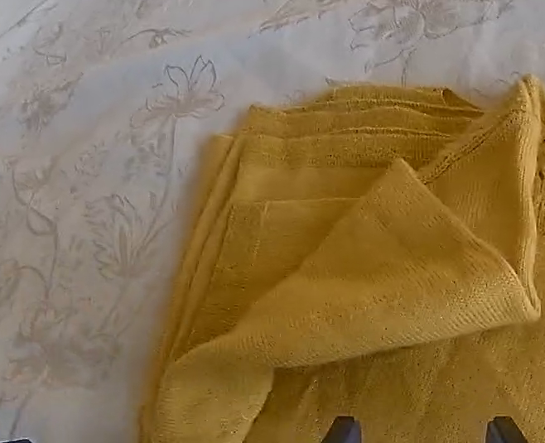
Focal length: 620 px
### How far apart, point to point, are pixel (416, 390) and pixel (197, 315)? (Unit: centimeters)
10.9

### Estimate depth: pixel (208, 433). (Unit: centimeters)
20.2

### Relative to the camera, is pixel (270, 250) nearer than pixel (286, 353)?
No

### Say whether pixel (197, 315) is located less than 10 cm from the camera that shot this.
No

### how far apart pixel (286, 353) and pixel (208, 433)
(Unit: centimeters)
4.0

### Along the viewing direction, how far away is pixel (239, 342)? (Unit: centimeters)
20.5

